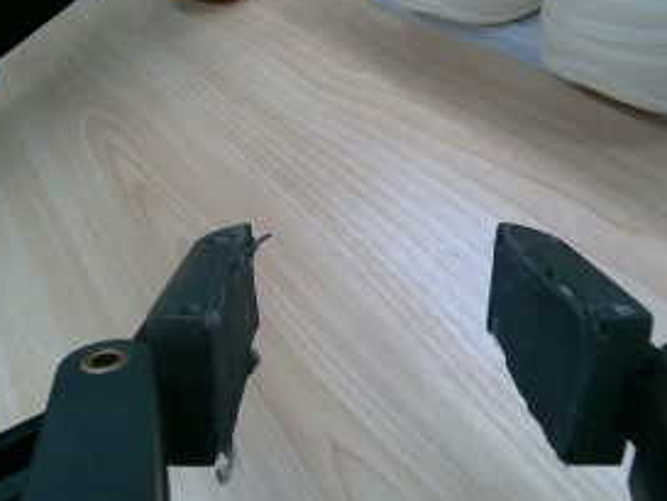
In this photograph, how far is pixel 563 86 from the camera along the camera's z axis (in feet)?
0.754

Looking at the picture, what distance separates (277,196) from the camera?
254 mm

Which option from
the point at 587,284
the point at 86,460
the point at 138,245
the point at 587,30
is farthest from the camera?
the point at 138,245

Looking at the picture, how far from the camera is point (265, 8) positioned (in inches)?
13.47

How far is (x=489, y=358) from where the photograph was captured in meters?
0.183

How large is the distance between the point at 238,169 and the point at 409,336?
13.0 cm

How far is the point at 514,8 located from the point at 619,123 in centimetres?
7.0

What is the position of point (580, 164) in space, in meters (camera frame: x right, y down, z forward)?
(0.097, -0.034, 0.208)

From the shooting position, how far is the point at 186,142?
0.299 metres

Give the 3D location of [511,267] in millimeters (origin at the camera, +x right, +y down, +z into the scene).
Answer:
(31, 3, 93)

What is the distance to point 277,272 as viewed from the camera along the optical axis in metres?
0.231

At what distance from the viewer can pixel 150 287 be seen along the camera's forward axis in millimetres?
252

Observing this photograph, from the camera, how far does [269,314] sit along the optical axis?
0.728 feet

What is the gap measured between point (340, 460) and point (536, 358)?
0.377ft

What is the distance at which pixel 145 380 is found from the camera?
6.5 cm

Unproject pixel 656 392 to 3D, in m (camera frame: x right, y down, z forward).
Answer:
(0.041, 0.018, 0.068)

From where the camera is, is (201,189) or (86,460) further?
(201,189)

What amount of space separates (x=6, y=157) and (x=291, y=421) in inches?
11.52

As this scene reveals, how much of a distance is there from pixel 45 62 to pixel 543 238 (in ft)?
1.439

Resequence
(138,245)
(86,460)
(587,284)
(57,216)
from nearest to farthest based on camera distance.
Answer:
(86,460) → (587,284) → (138,245) → (57,216)

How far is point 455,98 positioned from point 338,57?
0.080m

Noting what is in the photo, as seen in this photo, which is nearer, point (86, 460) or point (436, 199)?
point (86, 460)

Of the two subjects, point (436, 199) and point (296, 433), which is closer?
point (296, 433)
